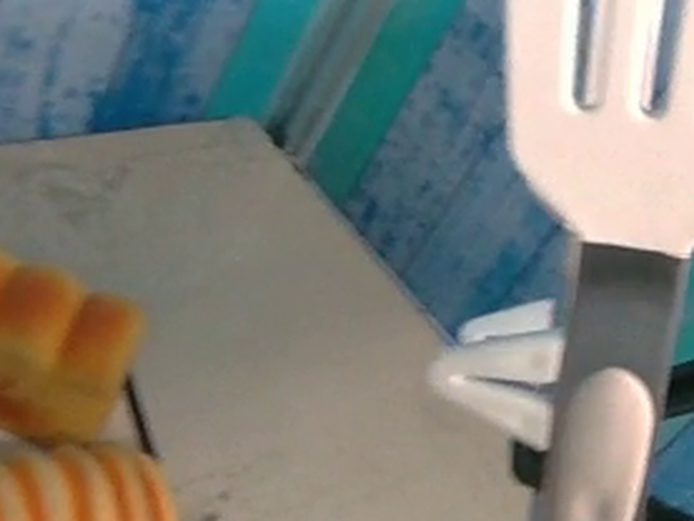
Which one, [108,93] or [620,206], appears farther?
[108,93]

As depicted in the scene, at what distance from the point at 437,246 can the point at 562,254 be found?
0.115m

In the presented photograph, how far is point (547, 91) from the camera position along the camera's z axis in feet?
0.474

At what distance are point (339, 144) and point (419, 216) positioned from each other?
0.322ft

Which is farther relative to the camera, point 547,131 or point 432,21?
point 432,21

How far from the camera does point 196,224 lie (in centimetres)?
66.6

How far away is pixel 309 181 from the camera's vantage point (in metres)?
0.761

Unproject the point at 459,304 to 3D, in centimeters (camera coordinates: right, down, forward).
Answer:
(8.9, 3.4, 76.2)

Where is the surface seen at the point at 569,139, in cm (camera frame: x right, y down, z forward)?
(3.4, -1.8, 14.5)

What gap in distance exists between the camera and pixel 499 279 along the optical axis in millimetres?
730

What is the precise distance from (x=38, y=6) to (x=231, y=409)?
0.849 ft

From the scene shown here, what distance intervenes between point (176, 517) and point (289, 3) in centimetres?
40.8

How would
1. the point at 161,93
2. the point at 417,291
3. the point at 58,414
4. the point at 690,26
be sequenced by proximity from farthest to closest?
the point at 417,291
the point at 161,93
the point at 58,414
the point at 690,26

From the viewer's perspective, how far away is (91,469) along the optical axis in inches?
17.74

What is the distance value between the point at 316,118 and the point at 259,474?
1.179ft

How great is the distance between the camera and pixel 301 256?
690mm

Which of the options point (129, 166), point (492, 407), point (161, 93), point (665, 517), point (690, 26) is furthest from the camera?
point (161, 93)

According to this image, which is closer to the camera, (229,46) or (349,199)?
(229,46)

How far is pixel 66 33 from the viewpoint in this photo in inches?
24.78

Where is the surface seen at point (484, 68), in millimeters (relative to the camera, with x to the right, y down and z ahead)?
(101, -139, 706)

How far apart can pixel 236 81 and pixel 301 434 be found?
1.014 feet

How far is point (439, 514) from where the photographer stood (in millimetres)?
577

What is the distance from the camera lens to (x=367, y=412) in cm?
61.1
